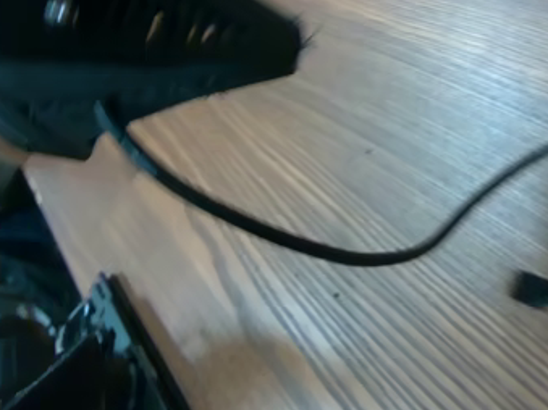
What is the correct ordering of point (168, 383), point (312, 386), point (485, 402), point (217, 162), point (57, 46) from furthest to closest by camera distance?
point (217, 162) → point (168, 383) → point (312, 386) → point (485, 402) → point (57, 46)

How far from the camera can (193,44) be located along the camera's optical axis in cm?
14.6

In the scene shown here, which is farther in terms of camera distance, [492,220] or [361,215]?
[361,215]

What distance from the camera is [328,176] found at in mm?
415

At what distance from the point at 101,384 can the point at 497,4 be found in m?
0.35

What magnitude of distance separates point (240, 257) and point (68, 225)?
0.35m

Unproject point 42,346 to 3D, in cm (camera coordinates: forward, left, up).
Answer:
(42.0, 16.7, -10.3)

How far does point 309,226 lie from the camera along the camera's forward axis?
417 millimetres

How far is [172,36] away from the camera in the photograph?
5.77 inches

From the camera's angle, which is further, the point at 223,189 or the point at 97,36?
the point at 223,189

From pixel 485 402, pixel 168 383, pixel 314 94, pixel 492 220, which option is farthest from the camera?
pixel 168 383

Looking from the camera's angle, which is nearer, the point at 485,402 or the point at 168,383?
the point at 485,402

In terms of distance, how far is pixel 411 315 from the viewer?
331mm

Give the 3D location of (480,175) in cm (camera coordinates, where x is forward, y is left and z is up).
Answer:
(31.8, -13.2, 1.9)

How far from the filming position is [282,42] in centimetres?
14.8

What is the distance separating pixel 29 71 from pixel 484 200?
25.9 centimetres

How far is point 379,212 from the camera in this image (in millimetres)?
371

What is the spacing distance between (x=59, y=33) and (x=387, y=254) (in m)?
0.26

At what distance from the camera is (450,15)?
1.207 ft

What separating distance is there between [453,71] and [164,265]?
1.113 feet

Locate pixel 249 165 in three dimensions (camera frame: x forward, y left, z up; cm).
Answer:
(49.0, 2.0, 3.7)

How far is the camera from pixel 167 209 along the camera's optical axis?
1.873 ft
